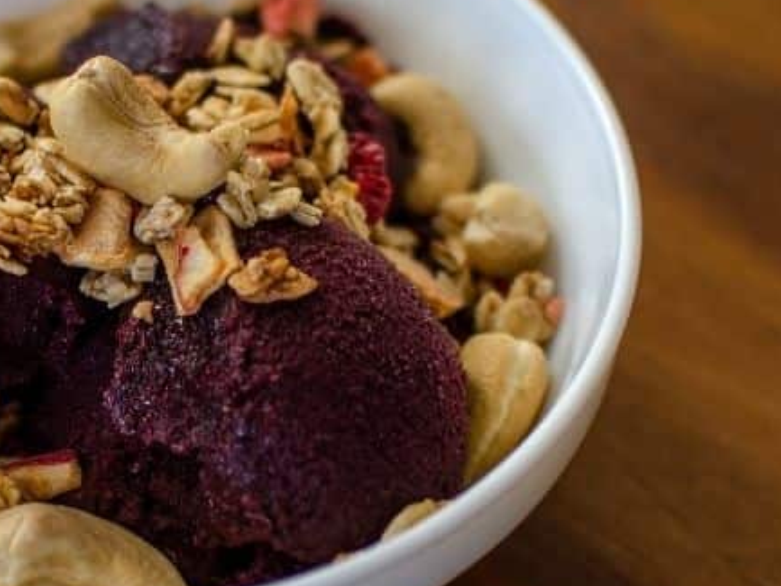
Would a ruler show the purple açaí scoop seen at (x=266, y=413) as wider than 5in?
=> no
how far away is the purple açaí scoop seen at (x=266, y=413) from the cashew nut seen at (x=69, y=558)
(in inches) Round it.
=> 1
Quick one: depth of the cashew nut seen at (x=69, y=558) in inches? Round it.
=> 11
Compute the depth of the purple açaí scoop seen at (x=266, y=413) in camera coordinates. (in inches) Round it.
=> 11
